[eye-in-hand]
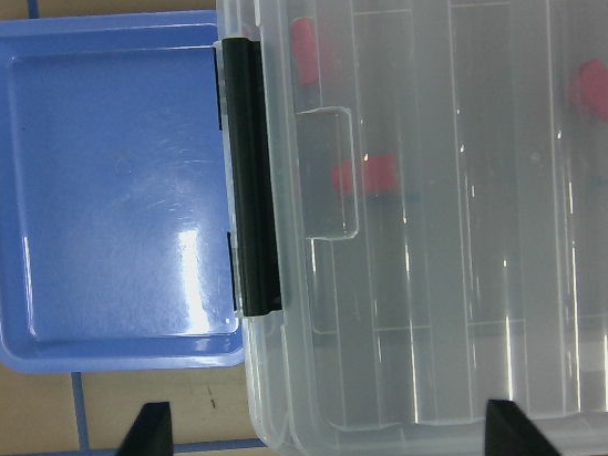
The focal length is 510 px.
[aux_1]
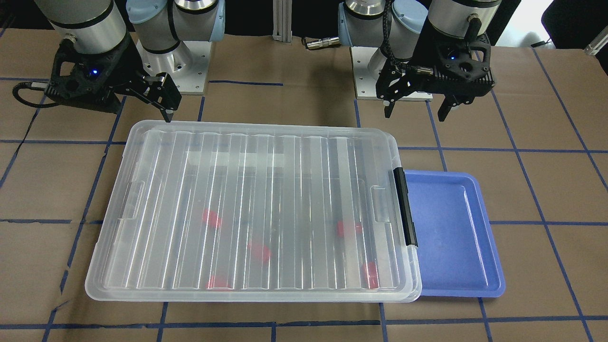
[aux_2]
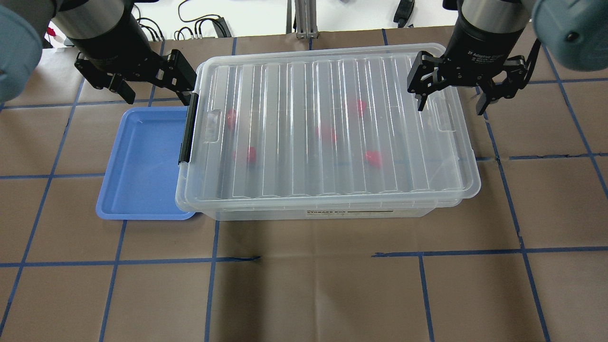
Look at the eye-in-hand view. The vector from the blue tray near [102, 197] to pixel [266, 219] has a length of 10 inches.
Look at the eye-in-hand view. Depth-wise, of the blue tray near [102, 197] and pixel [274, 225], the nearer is pixel [274, 225].
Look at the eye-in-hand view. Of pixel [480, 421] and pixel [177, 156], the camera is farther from pixel [177, 156].
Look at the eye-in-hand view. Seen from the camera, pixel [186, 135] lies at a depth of 20 inches.
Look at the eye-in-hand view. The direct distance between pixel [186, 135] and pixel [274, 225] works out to 8 inches.
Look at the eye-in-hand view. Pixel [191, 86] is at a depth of 19 inches.
